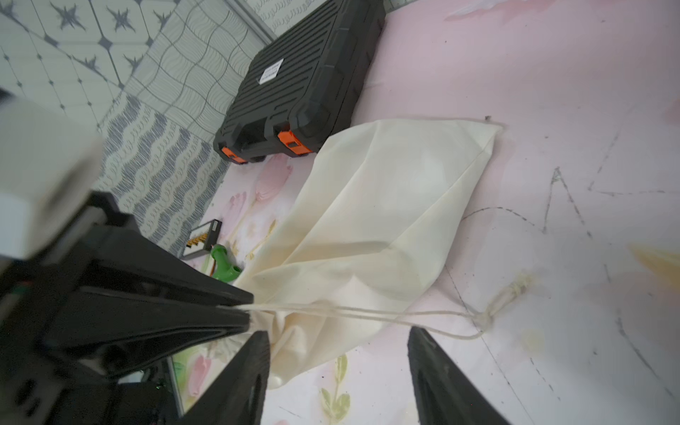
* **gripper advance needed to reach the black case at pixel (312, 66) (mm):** 347
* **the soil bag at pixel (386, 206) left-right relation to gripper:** right
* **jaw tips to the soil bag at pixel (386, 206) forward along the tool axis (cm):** 12.8
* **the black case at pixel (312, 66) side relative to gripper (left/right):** left
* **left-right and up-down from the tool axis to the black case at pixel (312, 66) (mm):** left 39, up 105
